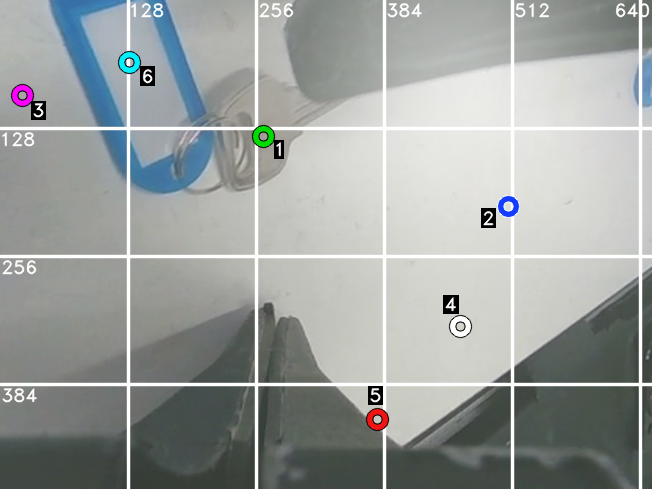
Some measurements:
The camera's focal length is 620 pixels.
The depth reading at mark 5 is nineteen centimetres.
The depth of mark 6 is twelve centimetres.
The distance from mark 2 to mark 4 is five centimetres.
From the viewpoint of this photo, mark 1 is fourteen centimetres away.
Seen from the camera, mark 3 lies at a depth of eleven centimetres.
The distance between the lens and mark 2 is twenty-two centimetres.
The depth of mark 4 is twenty-one centimetres.
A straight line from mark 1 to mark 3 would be five centimetres long.
